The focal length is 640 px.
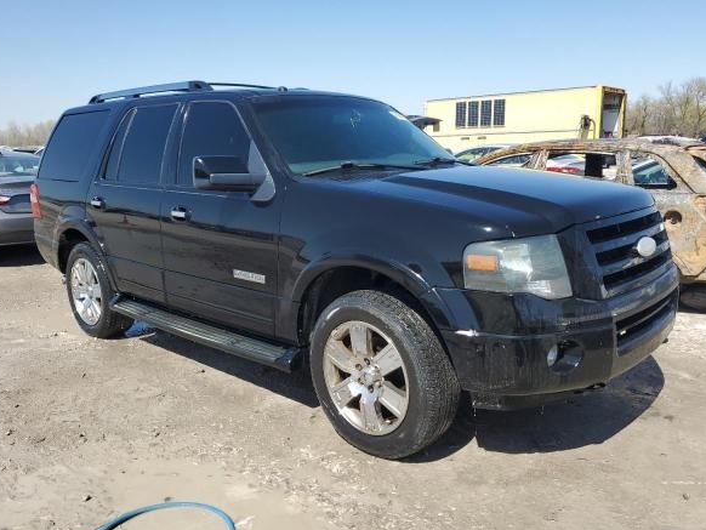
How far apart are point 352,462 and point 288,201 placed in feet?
4.86

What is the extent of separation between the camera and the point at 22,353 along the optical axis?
537 centimetres

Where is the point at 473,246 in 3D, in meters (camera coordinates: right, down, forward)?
(0.55, -0.08, 2.91)

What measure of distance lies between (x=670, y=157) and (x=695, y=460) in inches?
136

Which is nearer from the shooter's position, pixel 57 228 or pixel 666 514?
pixel 666 514

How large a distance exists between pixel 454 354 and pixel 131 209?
9.44 ft

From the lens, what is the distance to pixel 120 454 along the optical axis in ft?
11.7

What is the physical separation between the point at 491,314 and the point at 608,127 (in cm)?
2741

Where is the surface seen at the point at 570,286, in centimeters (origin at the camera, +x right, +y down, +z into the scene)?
(100, 10, 292)

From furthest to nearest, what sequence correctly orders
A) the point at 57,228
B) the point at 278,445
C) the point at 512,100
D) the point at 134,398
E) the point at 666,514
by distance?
the point at 512,100 → the point at 57,228 → the point at 134,398 → the point at 278,445 → the point at 666,514

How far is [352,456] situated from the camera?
347cm

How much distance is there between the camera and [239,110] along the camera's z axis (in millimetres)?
4076

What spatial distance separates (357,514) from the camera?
115 inches

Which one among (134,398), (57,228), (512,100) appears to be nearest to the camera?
(134,398)

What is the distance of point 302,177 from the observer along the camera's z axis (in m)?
3.69

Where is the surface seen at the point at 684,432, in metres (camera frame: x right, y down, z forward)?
(1.93, 0.97, 3.70)

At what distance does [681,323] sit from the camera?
229 inches

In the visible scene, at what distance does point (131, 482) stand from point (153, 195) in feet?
6.86

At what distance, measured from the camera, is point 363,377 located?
11.0ft

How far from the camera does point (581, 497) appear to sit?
3.03 metres

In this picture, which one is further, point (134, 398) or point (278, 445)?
point (134, 398)

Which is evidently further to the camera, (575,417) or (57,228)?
(57,228)

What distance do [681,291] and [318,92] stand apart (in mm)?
4045
